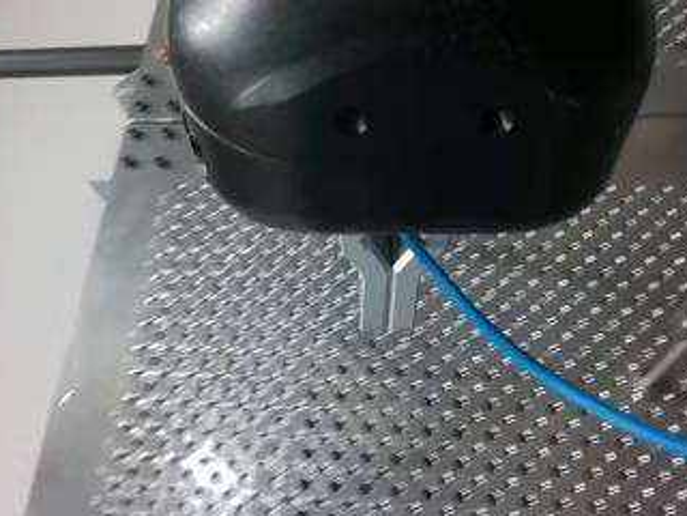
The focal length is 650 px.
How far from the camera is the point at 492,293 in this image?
472 millimetres

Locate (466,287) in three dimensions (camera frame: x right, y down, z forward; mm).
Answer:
(90, 21, 475)

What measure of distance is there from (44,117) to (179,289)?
0.811ft

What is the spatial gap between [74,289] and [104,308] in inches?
1.46

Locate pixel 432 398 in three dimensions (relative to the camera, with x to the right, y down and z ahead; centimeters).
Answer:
(6.1, 9.6, 44.1)

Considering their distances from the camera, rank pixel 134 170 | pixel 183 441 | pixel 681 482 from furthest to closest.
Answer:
1. pixel 134 170
2. pixel 183 441
3. pixel 681 482

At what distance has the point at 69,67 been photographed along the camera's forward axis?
67.1 centimetres

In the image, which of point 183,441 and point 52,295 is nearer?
point 183,441

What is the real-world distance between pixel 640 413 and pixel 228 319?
291 mm

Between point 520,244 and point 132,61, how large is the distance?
42.5 centimetres

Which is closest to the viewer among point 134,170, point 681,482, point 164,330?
point 681,482

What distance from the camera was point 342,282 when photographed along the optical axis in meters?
0.490

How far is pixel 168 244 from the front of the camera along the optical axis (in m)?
0.524

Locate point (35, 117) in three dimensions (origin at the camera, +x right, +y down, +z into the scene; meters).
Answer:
(-0.290, -0.132, 0.619)

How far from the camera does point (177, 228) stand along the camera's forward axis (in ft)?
1.737

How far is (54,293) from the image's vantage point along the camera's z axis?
0.522 metres

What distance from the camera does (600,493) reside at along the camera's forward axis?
15.81 inches

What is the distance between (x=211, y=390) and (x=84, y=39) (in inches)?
17.04

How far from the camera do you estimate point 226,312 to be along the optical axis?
0.490 metres

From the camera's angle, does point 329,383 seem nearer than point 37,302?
Yes

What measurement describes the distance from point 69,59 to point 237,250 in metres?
0.317

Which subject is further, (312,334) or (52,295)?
(52,295)

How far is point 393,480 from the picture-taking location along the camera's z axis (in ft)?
1.376
